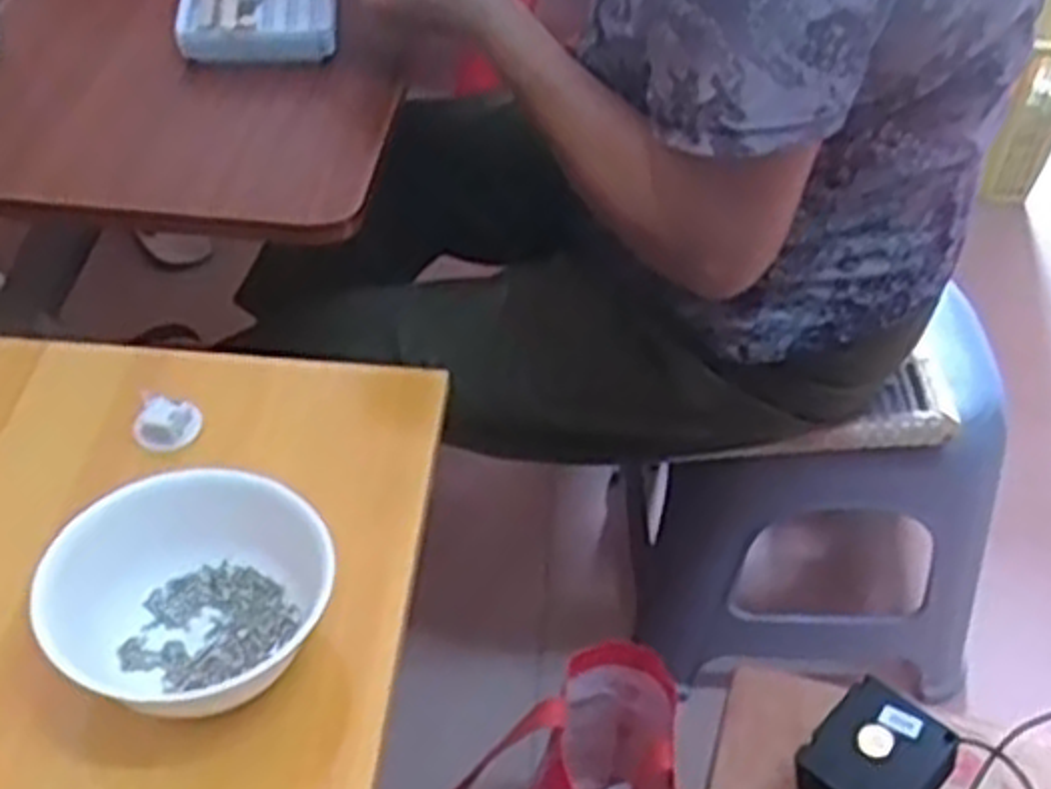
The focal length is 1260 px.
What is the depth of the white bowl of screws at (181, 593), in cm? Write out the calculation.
Endpoints: (29, 595), (331, 595)
Actual span ~ 12.8 cm
Apparent span = 331 - 29 = 302 px
Distance = focal length * actual span / apparent span = 1260 * 12.8 / 302 = 53.4 cm
